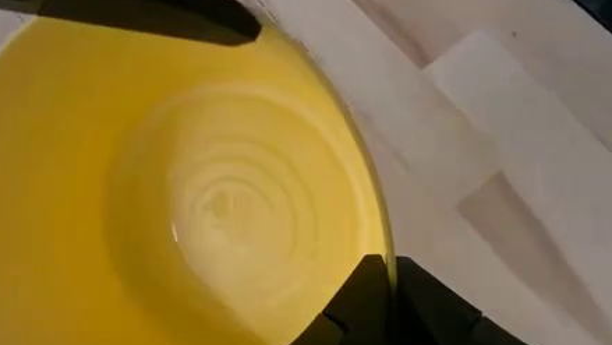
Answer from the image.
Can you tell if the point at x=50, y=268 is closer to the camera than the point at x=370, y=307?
No.
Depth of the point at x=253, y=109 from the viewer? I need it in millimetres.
133
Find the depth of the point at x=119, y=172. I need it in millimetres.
148
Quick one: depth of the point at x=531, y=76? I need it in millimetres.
244
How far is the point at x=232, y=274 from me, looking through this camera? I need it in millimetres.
142
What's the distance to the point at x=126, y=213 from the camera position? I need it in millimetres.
149
